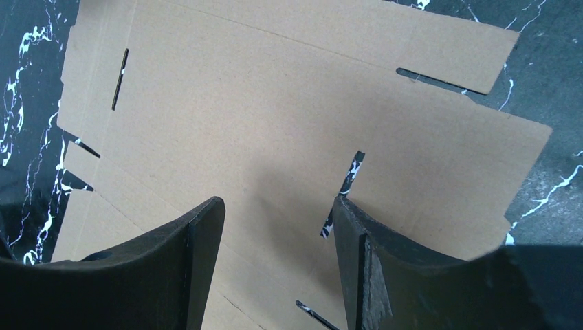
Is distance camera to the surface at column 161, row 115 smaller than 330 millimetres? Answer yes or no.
yes
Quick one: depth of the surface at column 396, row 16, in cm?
13.8 centimetres
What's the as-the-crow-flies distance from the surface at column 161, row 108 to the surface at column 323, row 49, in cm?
12.3 centimetres
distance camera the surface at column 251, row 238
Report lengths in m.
0.179 metres
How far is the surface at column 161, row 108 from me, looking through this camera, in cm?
20.9 centimetres
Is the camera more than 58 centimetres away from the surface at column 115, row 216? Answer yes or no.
no
